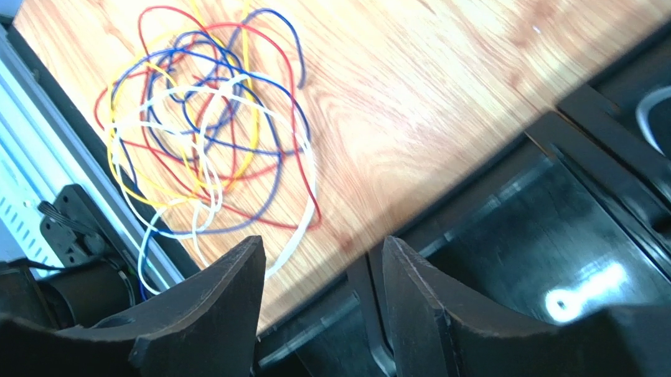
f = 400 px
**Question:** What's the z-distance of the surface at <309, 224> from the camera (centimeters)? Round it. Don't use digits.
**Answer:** twenty-eight centimetres

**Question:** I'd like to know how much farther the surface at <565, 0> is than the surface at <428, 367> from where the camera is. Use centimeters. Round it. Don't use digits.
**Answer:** thirteen centimetres

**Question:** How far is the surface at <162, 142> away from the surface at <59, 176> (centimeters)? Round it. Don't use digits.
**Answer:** thirteen centimetres

